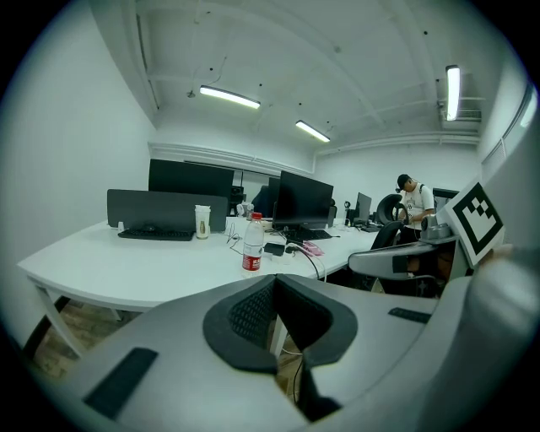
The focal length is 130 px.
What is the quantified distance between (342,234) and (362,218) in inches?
27.85

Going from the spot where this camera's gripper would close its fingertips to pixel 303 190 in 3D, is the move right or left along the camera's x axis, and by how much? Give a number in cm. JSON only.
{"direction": "right", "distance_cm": 22.5}

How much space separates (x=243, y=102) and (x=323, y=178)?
3.493 meters

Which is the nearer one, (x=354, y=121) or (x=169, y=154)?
(x=169, y=154)

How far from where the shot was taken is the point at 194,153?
2776 mm

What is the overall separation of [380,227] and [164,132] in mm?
5004

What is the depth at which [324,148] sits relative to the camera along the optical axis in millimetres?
4304

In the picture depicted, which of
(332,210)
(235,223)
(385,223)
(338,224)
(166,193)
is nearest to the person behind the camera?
(385,223)

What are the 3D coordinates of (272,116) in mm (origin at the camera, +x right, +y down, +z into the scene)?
(20, -2780, 3109)

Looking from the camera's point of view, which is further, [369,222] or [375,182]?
[375,182]

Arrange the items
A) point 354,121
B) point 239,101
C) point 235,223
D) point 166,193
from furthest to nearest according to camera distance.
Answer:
point 354,121, point 239,101, point 235,223, point 166,193

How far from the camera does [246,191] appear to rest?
4.148 m

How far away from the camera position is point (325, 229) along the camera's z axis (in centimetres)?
135.4

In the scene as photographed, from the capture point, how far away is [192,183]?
2.648 feet

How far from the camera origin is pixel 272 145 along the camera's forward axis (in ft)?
12.319

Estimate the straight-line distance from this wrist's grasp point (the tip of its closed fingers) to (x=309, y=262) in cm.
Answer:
52.7

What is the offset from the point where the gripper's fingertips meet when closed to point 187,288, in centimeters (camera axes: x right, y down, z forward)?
(-25.8, 16.8, 19.4)

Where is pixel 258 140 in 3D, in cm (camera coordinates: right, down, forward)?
(-40.9, -218.9, 349.8)

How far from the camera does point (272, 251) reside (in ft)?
1.822

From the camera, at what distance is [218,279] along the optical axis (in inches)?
14.88

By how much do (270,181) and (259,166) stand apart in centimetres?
312.4

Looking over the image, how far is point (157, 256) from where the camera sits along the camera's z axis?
0.408 meters

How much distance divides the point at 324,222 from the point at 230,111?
3781mm

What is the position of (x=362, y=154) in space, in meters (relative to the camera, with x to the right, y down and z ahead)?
(2.732, -1.780, 3.189)

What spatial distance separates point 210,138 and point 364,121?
13.871 feet

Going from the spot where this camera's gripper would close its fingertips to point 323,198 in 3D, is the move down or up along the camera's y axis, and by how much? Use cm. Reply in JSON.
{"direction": "up", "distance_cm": 18.4}

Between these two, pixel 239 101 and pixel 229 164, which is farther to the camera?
pixel 229 164
